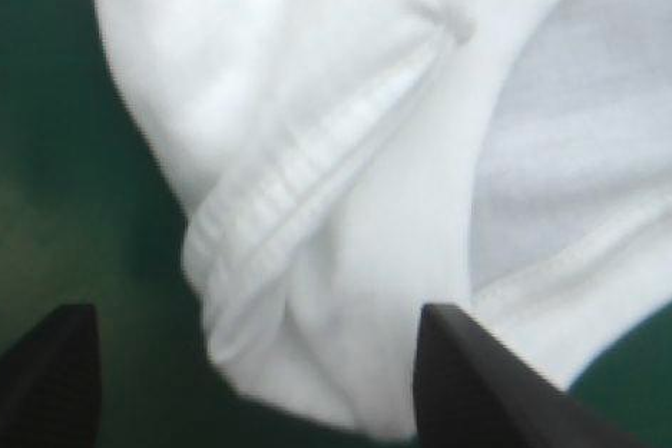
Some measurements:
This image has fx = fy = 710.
From the tips of the fingers, how far is it to the cloth seen at (321,25)?
Approximately 56 millimeters.
